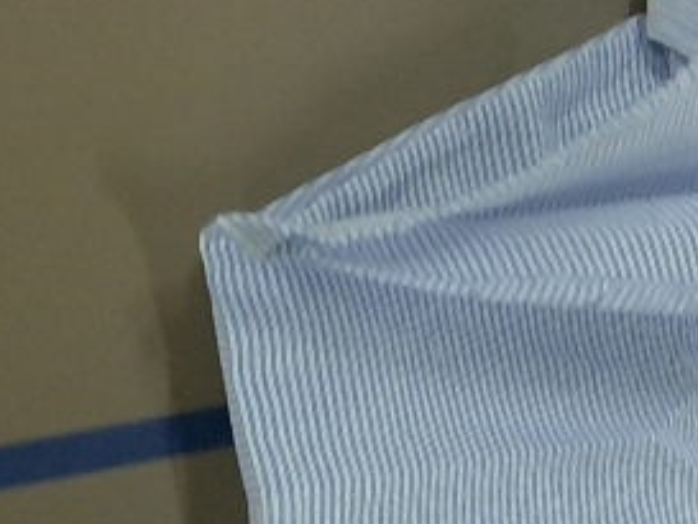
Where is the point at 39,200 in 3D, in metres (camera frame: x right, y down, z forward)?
(-0.071, -0.014, 0.270)

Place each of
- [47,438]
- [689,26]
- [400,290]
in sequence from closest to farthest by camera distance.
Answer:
[47,438], [400,290], [689,26]

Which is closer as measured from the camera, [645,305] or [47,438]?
[47,438]

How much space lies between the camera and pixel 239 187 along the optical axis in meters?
0.288

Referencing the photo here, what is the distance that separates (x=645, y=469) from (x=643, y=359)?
0.027 meters

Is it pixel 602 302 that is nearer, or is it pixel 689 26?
pixel 602 302

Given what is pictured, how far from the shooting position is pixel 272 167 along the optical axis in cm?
29.1

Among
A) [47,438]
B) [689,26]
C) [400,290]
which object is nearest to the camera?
[47,438]

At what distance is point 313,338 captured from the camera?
11.04 inches

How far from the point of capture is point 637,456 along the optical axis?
0.307 meters

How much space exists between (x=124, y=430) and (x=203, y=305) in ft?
0.112

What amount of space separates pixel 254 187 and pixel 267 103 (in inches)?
0.86

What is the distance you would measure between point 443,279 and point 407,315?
13 millimetres

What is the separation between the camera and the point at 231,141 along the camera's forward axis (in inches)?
11.35

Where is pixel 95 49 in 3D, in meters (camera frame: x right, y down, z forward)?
(-0.061, -0.051, 0.279)

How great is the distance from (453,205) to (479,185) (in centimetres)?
1.8

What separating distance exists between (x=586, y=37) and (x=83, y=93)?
0.140 meters

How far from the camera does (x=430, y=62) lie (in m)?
0.310

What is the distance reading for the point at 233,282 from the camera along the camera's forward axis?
0.909 ft

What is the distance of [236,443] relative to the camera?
275 millimetres

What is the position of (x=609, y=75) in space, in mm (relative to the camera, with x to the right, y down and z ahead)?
(70, -51, 326)

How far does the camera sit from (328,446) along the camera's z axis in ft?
0.916

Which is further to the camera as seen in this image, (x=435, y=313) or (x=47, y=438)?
(x=435, y=313)
